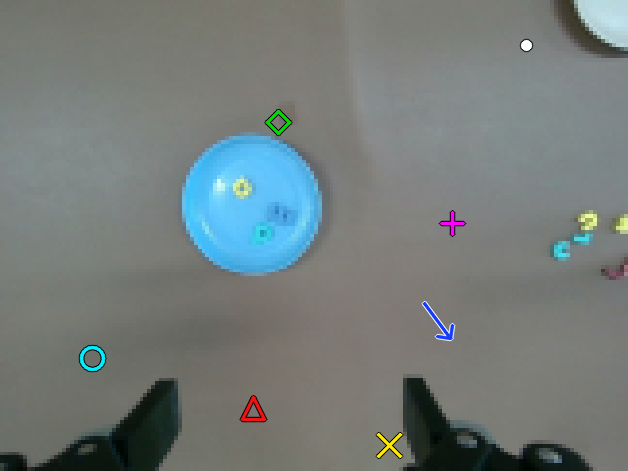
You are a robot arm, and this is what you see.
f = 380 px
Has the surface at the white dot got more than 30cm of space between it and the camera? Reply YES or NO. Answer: YES
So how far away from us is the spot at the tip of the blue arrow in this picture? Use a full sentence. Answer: The range from the camera to the spot at the tip of the blue arrow is 59.6cm.
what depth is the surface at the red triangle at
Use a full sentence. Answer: Seen from the camera, the surface at the red triangle lies at a depth of 61.4cm.
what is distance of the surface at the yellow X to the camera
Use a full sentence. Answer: From the viewpoint of this photo, the surface at the yellow X is 62.2cm away.
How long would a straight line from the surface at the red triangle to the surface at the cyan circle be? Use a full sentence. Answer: Measured in 3D, the distance from the surface at the red triangle to the surface at the cyan circle is 26.9cm.
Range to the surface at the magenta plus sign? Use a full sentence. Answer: Relative to the camera, the surface at the magenta plus sign sits at a depth of 57.0cm.
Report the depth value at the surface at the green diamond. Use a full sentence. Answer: From the lens, the surface at the green diamond is about 55.0cm away.
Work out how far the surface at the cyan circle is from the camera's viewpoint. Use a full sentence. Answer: The distance between the lens and the surface at the cyan circle is 60.2cm.
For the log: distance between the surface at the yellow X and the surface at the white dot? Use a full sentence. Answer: The surface at the yellow X and the surface at the white dot are 64.7cm apart.
